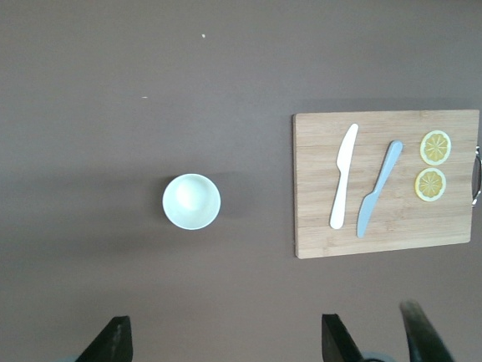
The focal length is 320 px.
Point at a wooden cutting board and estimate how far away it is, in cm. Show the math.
Position in the image: (404, 221)
Endpoints: (385, 112), (388, 249)
Apparent span = √((388 - 385)² + (249 - 112)²) = 137 px
Physical span ≈ 23.2 cm
Depth = focal length × physical span / apparent span = 320 × 23.2 / 137 = 54.2 cm
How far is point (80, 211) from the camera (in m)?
0.490
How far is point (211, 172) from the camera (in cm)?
51.1
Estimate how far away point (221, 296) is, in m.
0.542
